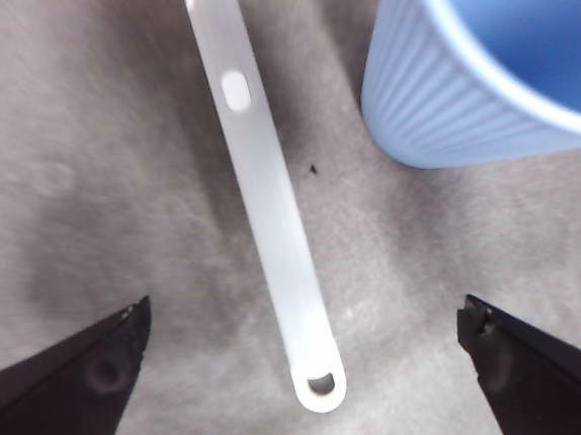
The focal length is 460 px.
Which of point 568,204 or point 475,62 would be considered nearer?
point 475,62

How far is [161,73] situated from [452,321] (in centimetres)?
15.8

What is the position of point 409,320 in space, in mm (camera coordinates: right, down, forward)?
(49, 42, 188)

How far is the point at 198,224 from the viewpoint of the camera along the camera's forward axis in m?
0.187

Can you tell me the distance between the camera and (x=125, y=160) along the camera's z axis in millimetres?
189

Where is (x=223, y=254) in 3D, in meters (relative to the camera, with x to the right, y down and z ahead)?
(-0.027, 0.015, 0.187)

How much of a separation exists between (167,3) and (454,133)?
13.9 cm

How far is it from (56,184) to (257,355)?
10.5 cm

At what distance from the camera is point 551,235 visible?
19.4 cm

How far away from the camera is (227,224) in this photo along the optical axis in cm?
18.8

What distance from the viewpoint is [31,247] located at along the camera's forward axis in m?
0.184

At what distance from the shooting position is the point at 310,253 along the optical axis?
0.615 ft

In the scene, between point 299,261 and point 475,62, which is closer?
point 475,62

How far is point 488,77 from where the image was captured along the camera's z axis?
0.298 ft

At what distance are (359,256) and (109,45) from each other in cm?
13.5

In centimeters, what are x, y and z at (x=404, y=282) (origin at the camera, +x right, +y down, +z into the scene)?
(4.7, 2.7, 18.9)

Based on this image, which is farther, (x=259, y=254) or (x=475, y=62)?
(x=259, y=254)

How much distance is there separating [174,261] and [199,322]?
2.6cm

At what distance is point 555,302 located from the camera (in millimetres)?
191

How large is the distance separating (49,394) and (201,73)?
0.465 ft

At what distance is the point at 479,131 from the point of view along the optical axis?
0.111 meters
